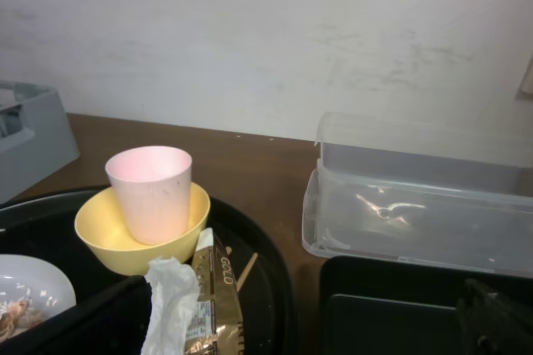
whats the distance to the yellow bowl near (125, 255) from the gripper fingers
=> 23 centimeters
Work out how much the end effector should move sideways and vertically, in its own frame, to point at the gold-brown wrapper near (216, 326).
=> left 6 centimeters and down 12 centimeters
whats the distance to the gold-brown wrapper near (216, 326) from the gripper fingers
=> 16 centimeters
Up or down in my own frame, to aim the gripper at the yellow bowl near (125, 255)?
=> down
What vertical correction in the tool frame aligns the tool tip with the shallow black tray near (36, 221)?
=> down 12 centimeters
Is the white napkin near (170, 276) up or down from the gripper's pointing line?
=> down
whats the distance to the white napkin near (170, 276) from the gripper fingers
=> 16 centimeters
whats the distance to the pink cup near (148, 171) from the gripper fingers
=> 29 centimeters
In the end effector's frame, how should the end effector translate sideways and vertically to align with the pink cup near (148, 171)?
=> left 16 centimeters and down 6 centimeters
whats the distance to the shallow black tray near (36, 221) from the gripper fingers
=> 39 centimeters
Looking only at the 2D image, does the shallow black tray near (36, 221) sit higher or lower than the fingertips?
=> higher
